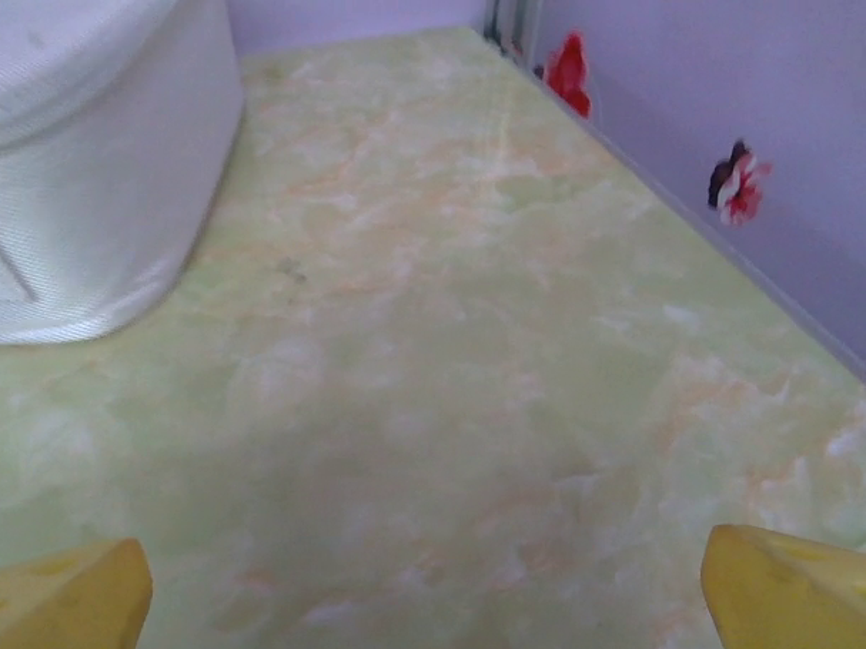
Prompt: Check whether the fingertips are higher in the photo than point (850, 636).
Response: Yes.

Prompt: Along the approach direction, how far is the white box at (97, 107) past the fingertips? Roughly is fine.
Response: Counting only the direction the gripper points, the white box is ahead of the jaw tips by 5in.

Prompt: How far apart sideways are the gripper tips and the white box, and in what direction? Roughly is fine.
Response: For the fingers to line up with the white box, the hand should shift 4in to the left.

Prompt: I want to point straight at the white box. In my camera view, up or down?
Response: In my own camera frame, to point at the white box I have to go up.

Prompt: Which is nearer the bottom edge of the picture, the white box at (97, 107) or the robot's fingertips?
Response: The robot's fingertips are nearer the bottom of the picture than the white box at (97, 107).

